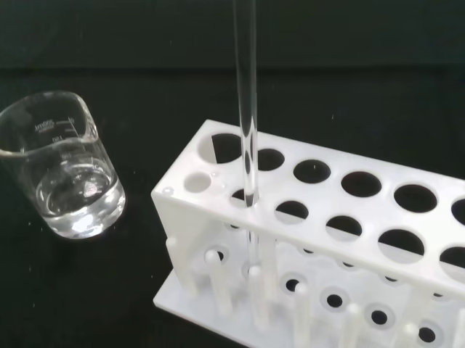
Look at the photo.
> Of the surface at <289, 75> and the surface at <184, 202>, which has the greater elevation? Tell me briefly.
The surface at <184, 202> is higher.
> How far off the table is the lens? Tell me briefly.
It's 0.280 m up.
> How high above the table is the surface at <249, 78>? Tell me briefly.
Its height is 0.173 m.
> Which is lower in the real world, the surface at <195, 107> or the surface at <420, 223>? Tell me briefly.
It's the surface at <195, 107>.
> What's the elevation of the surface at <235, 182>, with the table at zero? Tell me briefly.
Its height is 0.088 m.
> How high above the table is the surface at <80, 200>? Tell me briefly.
Its height is 0.038 m.
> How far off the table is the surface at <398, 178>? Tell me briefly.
Its height is 0.088 m.
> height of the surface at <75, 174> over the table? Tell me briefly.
It's 0.059 m up.
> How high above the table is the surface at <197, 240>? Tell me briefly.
It's 0.022 m up.
